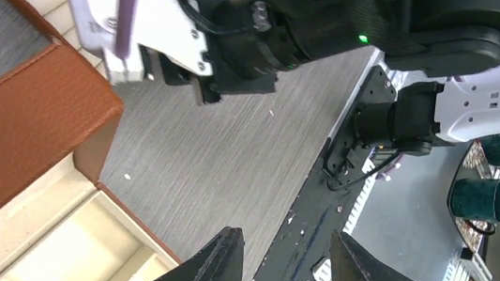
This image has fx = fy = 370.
- forward reach from the fingertips to the box at (70, 247): 79mm
- lateral move to align with the box at (70, 247): 183mm left
